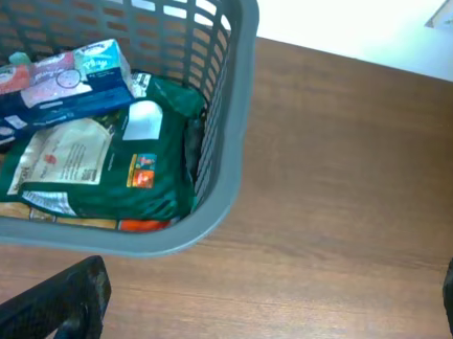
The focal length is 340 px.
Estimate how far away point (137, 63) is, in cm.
48.1
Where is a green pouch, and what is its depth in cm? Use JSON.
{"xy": [97, 166], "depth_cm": 39.5}
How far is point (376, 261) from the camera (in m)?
0.563
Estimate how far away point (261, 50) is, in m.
0.679
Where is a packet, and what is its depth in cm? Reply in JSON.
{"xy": [61, 89], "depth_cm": 39.2}
